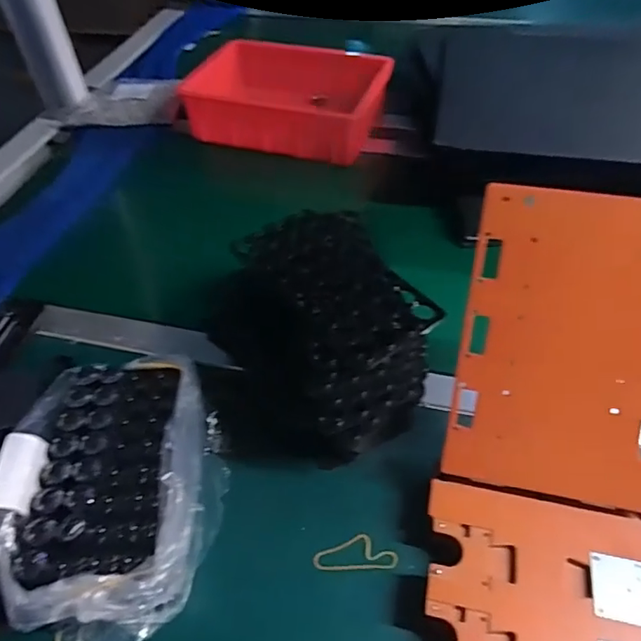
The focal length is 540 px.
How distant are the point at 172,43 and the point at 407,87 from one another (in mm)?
511

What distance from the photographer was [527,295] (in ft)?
1.353

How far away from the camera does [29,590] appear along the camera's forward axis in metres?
0.374

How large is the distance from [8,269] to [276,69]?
1.679ft

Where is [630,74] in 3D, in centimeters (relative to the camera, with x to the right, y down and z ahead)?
(49.2, -39.0, 85.2)

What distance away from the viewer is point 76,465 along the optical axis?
1.407 feet

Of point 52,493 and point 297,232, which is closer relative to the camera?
point 52,493

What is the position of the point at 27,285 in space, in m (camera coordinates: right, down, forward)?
(-0.361, -0.043, 0.663)

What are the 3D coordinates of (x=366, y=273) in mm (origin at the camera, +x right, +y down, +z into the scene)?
(42, -43, 492)

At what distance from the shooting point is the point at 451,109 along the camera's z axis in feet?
2.212

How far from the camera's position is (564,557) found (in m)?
0.406

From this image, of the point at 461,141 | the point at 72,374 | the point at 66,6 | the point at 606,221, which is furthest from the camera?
the point at 66,6

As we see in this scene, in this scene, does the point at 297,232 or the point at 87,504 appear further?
the point at 297,232

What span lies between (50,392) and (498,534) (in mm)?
394

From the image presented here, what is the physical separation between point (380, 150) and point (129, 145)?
1.299 ft

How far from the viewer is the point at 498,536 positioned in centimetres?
41.8

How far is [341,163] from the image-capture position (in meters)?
0.783

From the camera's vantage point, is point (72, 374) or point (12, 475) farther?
point (72, 374)

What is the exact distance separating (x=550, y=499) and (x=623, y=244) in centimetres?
20.8

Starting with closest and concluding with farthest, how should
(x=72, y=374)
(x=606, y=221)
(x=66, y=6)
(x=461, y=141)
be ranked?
(x=606, y=221), (x=72, y=374), (x=461, y=141), (x=66, y=6)

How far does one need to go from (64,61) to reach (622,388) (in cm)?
91.9

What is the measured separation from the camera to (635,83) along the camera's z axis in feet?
2.727

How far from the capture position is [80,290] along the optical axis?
796 mm
